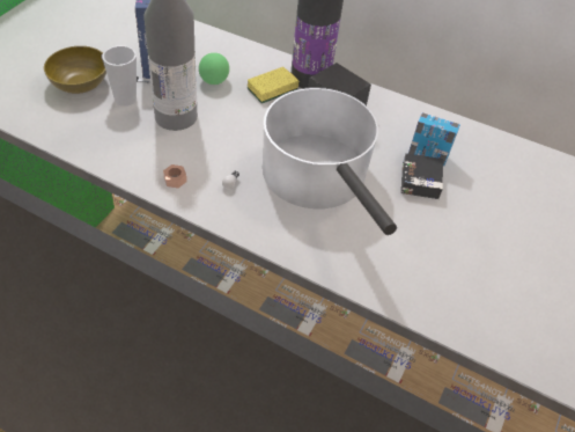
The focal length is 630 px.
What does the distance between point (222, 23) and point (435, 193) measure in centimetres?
87.8

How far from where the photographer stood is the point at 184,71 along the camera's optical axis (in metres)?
1.16

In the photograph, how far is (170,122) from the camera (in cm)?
123.6

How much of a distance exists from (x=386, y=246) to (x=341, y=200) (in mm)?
115

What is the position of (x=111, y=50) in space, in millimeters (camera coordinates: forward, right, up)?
(1239, -351, 331)

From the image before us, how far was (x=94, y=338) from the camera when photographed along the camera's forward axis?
2.740 feet

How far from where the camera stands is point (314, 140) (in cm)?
125.7

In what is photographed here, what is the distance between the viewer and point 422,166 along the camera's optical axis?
119.8 centimetres

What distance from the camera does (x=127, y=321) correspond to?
0.73 meters

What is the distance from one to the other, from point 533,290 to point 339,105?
463mm

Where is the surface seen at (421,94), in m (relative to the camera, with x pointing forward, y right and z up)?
(1.604, 0.329, 0.300)

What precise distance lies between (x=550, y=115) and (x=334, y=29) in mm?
556

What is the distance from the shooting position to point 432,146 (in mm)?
1221

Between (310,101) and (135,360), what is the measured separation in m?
0.61

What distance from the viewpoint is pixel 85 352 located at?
89.6cm

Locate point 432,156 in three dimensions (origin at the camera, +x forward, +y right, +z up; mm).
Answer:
(1238, 273, 112)

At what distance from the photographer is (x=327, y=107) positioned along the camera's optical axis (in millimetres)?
1213
